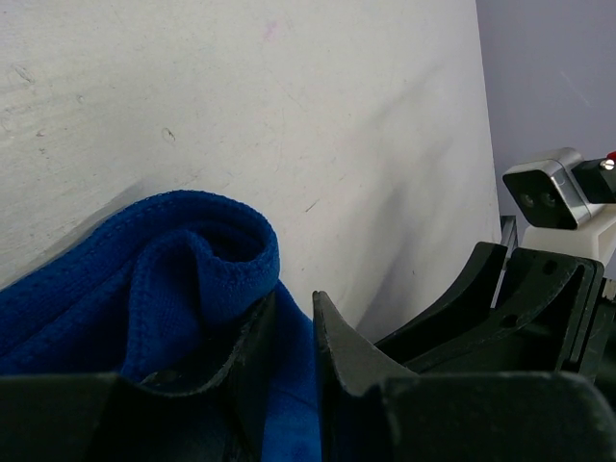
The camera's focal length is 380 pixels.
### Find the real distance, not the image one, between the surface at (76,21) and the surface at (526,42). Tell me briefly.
About 0.531 m, straight-line.

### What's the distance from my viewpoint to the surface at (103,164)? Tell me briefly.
Approximately 0.111 m.

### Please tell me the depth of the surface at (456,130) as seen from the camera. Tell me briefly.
Somewhere near 0.386 m.

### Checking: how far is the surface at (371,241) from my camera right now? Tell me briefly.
About 0.242 m.

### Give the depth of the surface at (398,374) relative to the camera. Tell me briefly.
0.071 m or so.

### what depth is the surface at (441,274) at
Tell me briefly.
0.356 m from the camera.

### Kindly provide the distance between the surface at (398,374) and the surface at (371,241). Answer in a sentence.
They're about 0.174 m apart.

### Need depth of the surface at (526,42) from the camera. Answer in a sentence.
The surface at (526,42) sits about 0.472 m away.

